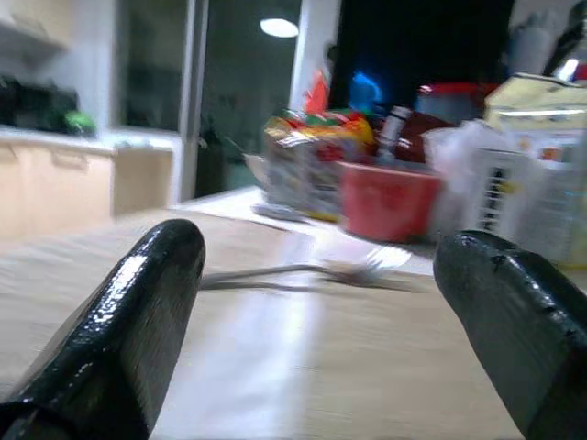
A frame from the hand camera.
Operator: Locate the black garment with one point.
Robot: There isn't a black garment in this view.
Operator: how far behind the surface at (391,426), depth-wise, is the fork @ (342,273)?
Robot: By about 16.5 centimetres.
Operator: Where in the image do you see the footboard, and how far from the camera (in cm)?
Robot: I'd need a view that shows the footboard, and this one doesn't.
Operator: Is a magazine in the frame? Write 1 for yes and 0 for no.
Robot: 0
